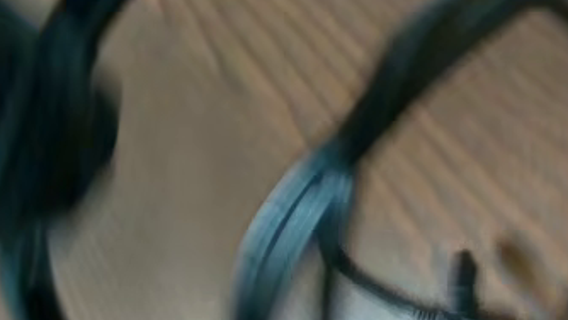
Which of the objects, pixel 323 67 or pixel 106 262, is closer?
pixel 323 67

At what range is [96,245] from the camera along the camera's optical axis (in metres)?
0.347

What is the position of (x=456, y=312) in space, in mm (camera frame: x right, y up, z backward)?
(71, -63, -223)

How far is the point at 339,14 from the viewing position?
11.82 inches

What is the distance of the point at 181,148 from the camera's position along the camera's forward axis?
0.332m

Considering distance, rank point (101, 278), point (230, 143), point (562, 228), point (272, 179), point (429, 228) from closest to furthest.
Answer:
1. point (562, 228)
2. point (429, 228)
3. point (272, 179)
4. point (230, 143)
5. point (101, 278)

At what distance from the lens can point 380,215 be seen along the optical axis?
0.254 meters

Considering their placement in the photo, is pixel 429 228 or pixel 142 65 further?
pixel 142 65

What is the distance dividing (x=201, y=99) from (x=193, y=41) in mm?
43

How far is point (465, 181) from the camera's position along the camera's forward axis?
23.9 centimetres

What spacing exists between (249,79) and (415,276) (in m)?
0.149

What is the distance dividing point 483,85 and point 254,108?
0.123 meters

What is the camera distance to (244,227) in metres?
0.291

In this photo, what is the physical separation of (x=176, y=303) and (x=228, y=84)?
0.424ft

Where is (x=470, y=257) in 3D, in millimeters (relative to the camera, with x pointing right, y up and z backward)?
(78, -41, -228)

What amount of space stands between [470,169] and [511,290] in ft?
0.176

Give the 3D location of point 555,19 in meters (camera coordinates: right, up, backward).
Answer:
(0.115, 0.059, -0.240)

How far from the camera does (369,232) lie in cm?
25.4

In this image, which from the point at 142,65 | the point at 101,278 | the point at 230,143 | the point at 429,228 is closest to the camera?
the point at 429,228

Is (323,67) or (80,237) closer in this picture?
(323,67)

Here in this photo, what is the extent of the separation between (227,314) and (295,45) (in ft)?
0.490

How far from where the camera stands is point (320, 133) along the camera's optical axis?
0.932ft

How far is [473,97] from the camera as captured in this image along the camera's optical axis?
24.8cm
